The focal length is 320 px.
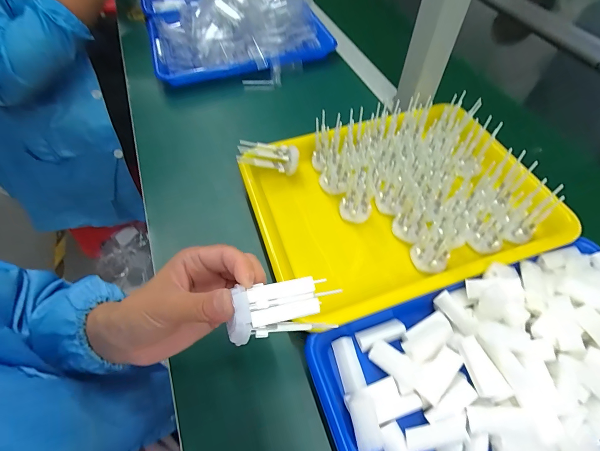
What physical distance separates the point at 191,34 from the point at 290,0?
0.669 feet

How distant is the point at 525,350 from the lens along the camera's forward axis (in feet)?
0.898

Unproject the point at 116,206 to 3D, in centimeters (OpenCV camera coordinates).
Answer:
(-55.0, -5.5, 96.6)

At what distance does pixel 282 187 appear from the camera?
418mm

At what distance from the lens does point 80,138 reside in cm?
76.7

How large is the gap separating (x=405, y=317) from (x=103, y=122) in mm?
810

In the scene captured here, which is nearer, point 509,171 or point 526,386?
point 526,386

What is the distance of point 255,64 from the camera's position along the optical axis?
566 millimetres

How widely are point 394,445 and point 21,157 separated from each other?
967mm

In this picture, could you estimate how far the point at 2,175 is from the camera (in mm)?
823

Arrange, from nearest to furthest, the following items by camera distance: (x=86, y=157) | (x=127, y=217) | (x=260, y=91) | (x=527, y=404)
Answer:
(x=527, y=404), (x=260, y=91), (x=86, y=157), (x=127, y=217)

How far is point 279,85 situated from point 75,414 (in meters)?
0.526

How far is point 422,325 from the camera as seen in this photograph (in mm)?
306

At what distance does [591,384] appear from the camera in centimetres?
27.3

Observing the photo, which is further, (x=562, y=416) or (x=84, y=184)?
(x=84, y=184)

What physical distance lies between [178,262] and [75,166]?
2.457 ft

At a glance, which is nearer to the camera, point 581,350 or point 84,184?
point 581,350

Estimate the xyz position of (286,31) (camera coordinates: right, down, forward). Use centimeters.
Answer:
(-2.4, -34.7, 57.7)

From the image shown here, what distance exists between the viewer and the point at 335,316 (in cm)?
29.7

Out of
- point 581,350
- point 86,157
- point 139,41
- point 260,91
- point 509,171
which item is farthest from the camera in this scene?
point 86,157

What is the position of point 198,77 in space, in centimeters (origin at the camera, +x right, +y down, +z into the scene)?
(-18.0, -26.1, 57.2)

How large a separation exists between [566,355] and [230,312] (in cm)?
29.1

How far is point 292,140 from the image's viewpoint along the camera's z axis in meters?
0.431
